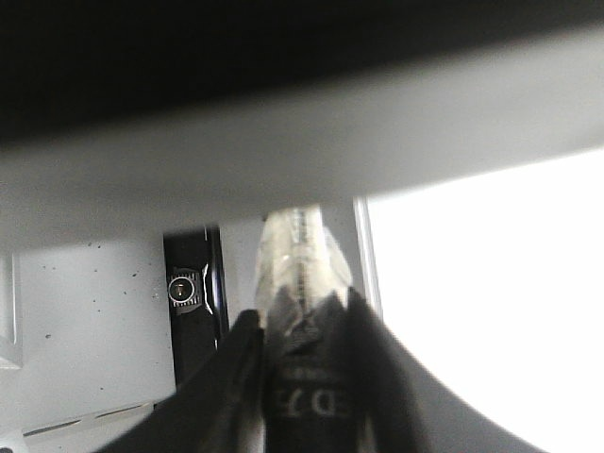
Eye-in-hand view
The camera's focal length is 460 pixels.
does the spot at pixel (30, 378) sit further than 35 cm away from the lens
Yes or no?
yes

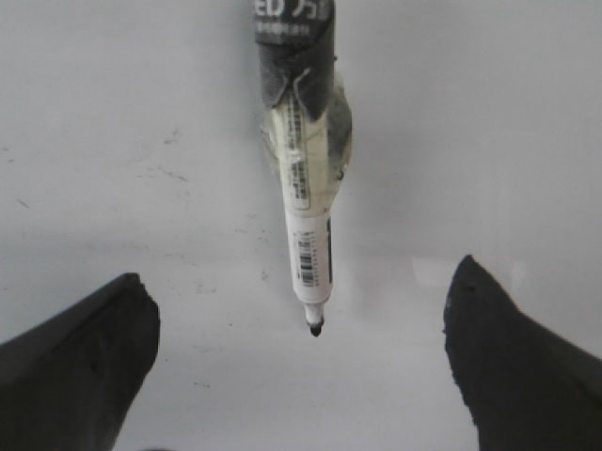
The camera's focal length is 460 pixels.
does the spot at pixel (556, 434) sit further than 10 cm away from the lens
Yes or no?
no

